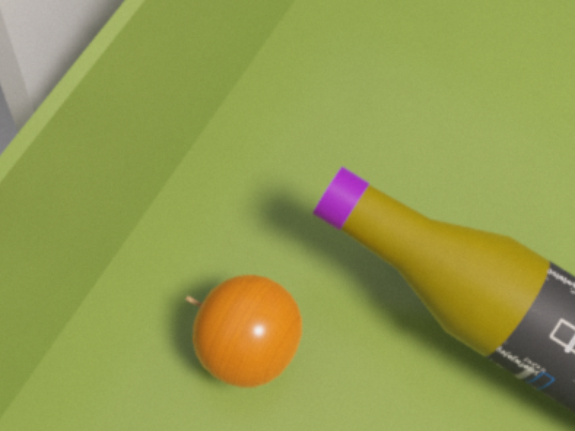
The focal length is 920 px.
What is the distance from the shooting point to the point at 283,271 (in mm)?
547

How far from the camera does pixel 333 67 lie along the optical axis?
0.62 m

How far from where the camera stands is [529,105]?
614 millimetres

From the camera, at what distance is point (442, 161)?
0.59 m

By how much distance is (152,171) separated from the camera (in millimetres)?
538

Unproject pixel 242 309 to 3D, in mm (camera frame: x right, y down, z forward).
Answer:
(-23, 48, 469)

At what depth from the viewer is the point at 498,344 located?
1.523ft

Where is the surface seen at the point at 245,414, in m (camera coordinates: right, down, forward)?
(-0.023, 0.110, 0.504)

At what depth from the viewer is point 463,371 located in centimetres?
52.4

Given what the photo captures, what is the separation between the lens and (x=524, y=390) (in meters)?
0.52

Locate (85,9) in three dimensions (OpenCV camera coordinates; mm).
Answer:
(-109, -111, 496)

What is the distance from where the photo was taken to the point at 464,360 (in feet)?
1.73
